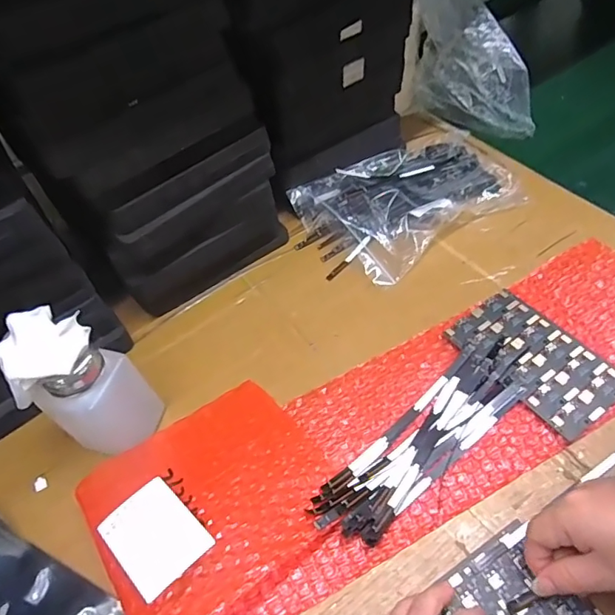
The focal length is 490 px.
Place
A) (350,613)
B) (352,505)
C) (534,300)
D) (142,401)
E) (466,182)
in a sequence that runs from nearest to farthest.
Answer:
(350,613)
(352,505)
(142,401)
(534,300)
(466,182)

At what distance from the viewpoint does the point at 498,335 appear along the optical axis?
40.8 centimetres

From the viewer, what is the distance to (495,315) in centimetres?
43.1

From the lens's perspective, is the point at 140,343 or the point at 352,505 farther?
the point at 140,343

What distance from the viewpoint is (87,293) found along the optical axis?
424 millimetres

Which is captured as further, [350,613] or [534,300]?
[534,300]

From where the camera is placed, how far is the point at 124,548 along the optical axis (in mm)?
314

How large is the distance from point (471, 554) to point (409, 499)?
0.05m

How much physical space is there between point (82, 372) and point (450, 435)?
26.5 cm

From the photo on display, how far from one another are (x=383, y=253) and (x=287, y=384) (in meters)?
0.16

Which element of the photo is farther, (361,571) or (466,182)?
(466,182)

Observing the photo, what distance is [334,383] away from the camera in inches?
16.08

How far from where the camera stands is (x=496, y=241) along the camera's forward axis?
501mm

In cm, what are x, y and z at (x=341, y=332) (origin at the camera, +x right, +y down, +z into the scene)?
(3.1, 2.3, 44.4)

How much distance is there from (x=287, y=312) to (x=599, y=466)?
286 mm

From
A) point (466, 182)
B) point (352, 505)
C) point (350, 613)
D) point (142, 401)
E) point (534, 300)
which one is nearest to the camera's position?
point (350, 613)

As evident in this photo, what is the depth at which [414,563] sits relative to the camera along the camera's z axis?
31.6 centimetres

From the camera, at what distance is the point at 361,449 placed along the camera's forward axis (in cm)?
36.7

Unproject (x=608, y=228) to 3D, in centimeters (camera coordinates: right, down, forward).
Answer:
(29.9, -7.8, 48.3)

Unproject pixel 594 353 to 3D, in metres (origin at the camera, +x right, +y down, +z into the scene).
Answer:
(0.237, 0.038, 0.394)

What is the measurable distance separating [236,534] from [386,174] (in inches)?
15.82

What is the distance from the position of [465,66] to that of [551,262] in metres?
0.25

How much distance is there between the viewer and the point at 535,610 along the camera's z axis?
0.29m
